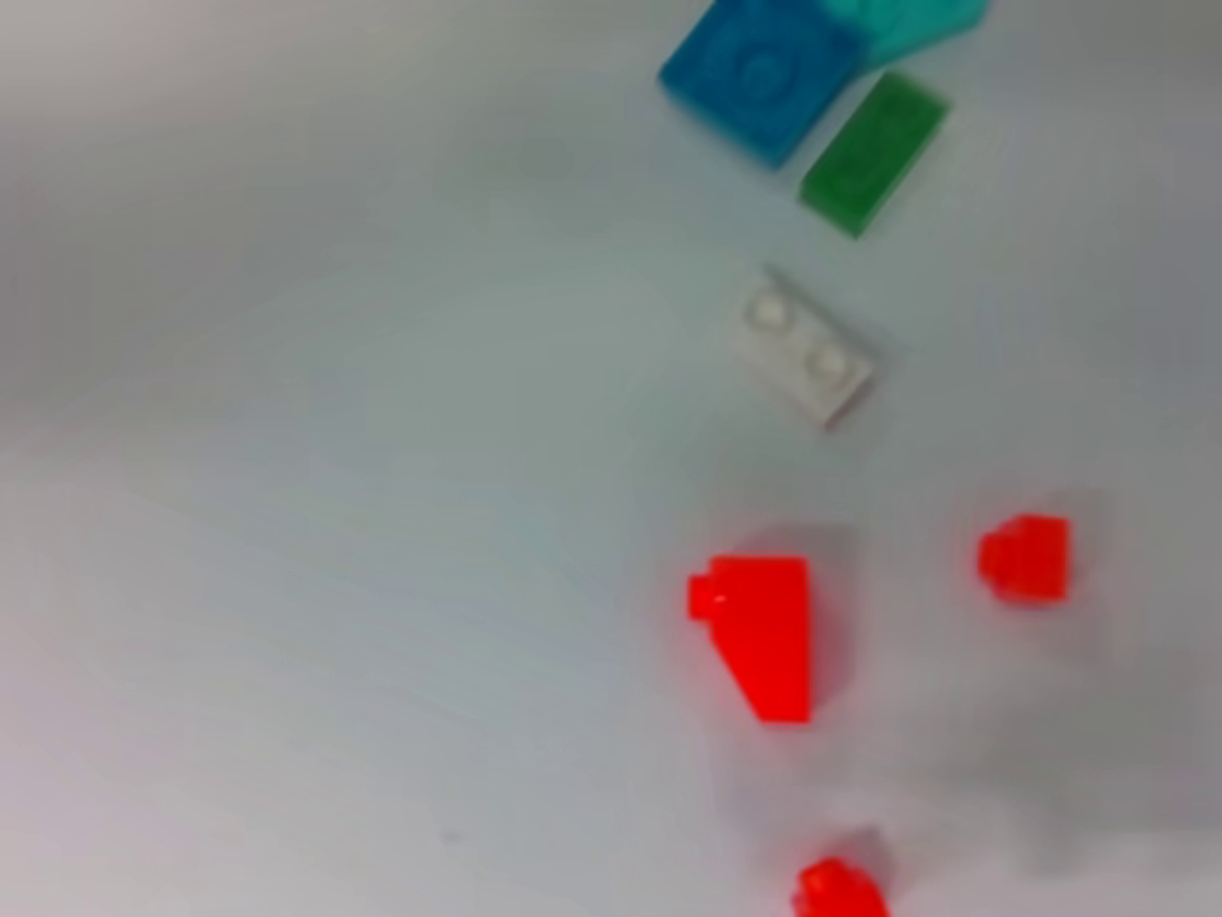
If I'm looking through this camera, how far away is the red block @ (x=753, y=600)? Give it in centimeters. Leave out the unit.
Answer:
22.1
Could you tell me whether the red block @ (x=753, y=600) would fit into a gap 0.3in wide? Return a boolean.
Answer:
false
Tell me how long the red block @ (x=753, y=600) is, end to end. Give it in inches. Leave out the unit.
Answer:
1.1
